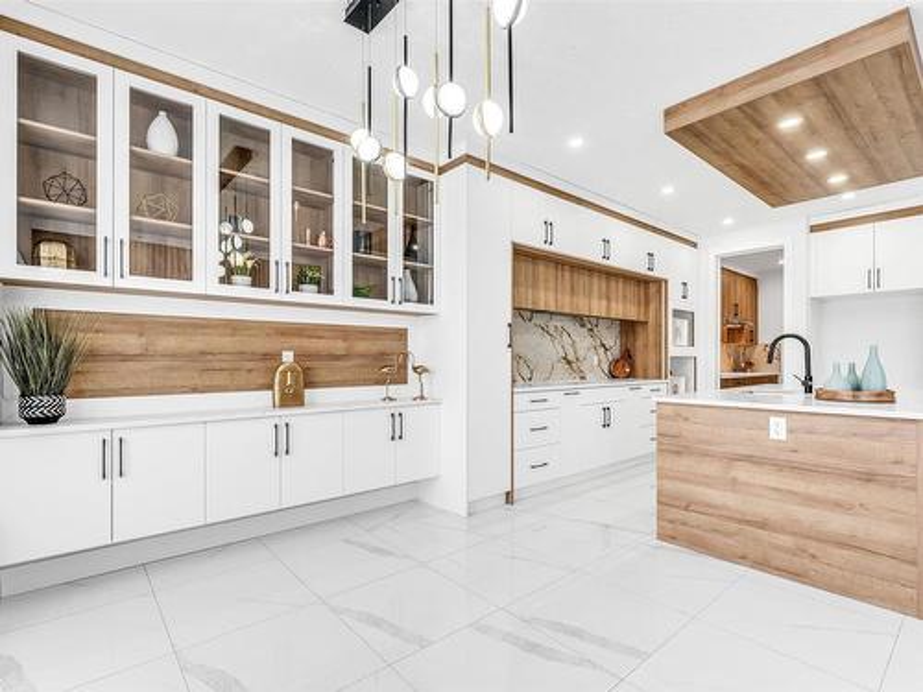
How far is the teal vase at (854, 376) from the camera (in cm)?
264.8
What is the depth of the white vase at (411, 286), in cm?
362.3
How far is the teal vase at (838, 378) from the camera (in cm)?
271.1
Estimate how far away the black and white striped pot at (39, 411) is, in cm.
228.9
